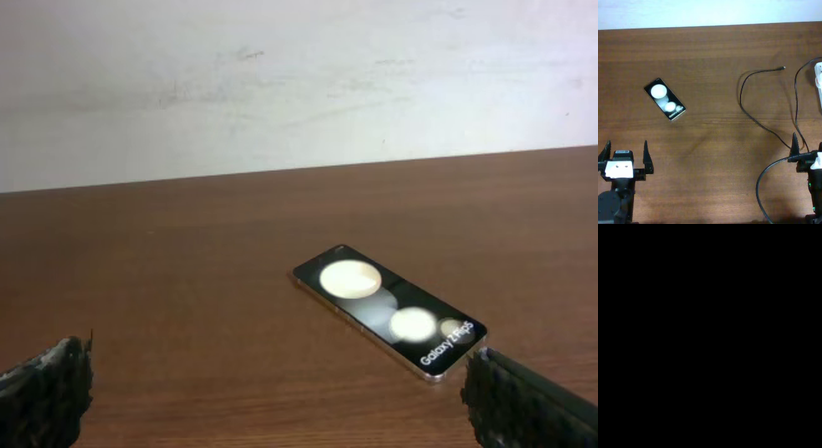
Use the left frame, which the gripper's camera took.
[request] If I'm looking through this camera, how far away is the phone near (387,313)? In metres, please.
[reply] 0.338 metres
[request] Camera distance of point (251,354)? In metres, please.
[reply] 0.319 metres
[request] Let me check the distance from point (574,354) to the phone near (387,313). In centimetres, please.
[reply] 13.5 centimetres
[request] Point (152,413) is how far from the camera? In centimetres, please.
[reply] 27.8 centimetres
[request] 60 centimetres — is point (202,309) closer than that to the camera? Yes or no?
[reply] Yes
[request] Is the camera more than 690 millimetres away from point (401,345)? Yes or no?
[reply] No
